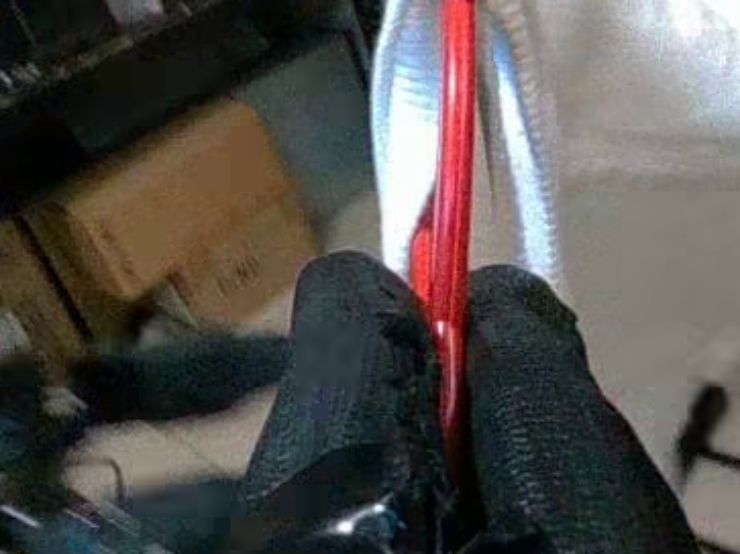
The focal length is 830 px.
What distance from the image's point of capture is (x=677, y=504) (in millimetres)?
65

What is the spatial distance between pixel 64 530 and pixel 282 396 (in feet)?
0.477

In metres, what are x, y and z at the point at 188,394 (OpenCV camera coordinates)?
(-0.057, 0.037, 0.262)

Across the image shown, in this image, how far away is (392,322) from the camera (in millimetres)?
76

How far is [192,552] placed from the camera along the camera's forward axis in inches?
7.42

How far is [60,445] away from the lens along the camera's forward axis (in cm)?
22.9

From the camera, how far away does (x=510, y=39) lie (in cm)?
11.3

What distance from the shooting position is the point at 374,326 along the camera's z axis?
0.075 m

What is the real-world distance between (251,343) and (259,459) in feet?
0.660

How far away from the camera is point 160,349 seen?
0.863ft

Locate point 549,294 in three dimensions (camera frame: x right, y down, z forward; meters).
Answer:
(0.019, 0.002, 0.089)

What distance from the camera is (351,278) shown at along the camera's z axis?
8.4 cm

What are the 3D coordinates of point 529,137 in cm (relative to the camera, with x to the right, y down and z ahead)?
(2.3, -2.0, 11.8)

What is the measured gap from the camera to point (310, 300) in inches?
3.24

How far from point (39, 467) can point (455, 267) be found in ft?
0.537
